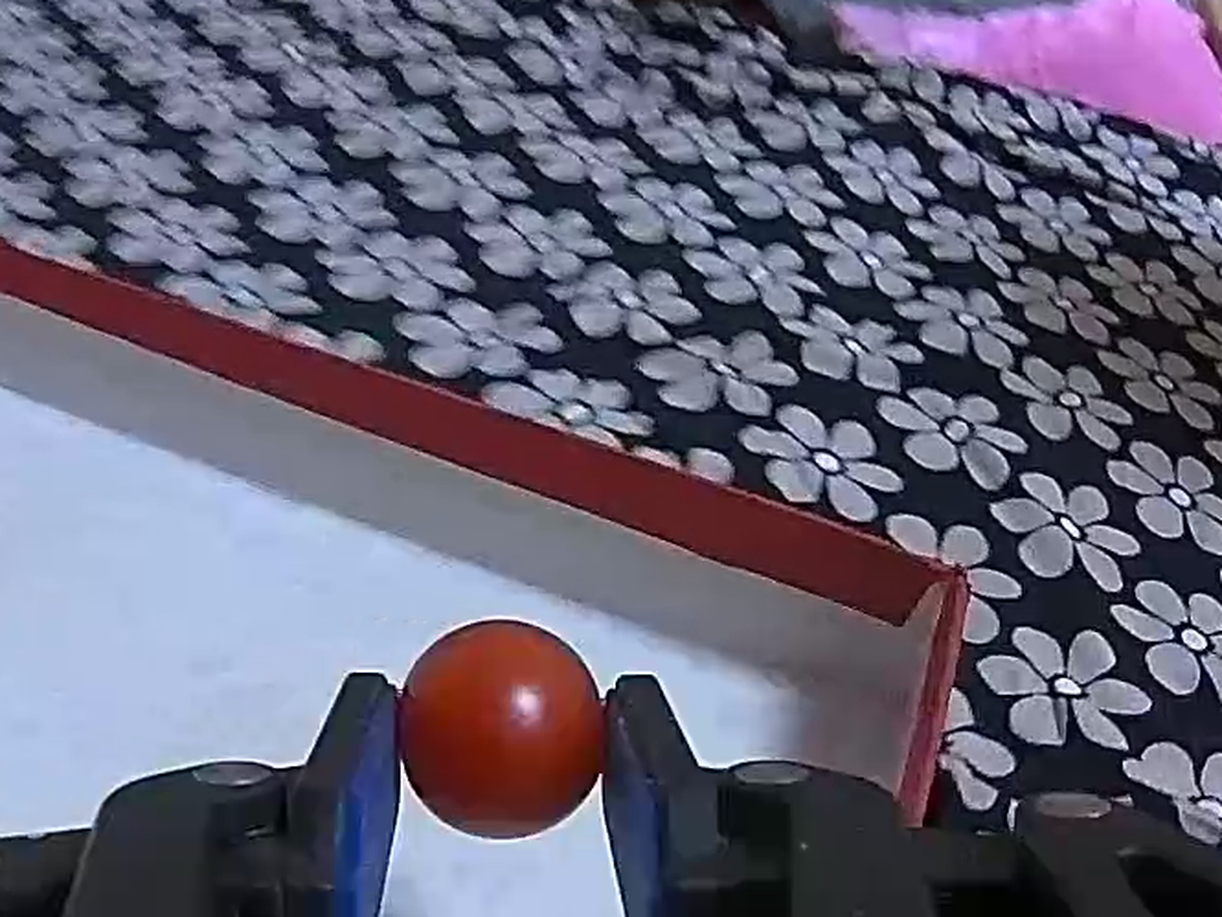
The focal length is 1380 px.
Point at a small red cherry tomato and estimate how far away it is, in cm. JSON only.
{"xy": [500, 732], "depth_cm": 12.7}
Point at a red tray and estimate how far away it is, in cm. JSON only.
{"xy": [326, 377], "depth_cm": 25.8}
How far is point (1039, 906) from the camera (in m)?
0.079
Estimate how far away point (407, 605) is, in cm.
25.2
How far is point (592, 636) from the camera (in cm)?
25.0
